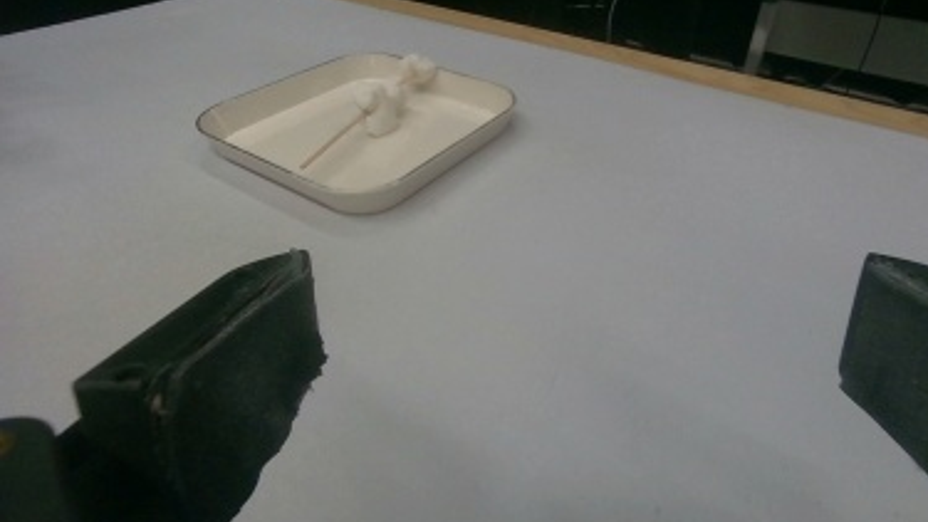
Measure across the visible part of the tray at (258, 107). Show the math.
Real size ≈ 15.8 cm
Edge pixels: (256, 173), (495, 84)
Apparent size = √((495 − 256)² + (173 − 84)²) = 255 px
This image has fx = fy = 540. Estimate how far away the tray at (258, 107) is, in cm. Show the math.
Depth = focal length × real size ÷ apparent size = 540 × 15.8 ÷ 255 = 33.5 cm
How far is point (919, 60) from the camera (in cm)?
142.1
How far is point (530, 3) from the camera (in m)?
1.57
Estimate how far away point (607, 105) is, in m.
0.38
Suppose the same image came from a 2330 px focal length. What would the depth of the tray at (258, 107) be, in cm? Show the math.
Depth = focal length × real size ÷ apparent size = 2330 × 15.8 ÷ 255 = 144.4 cm
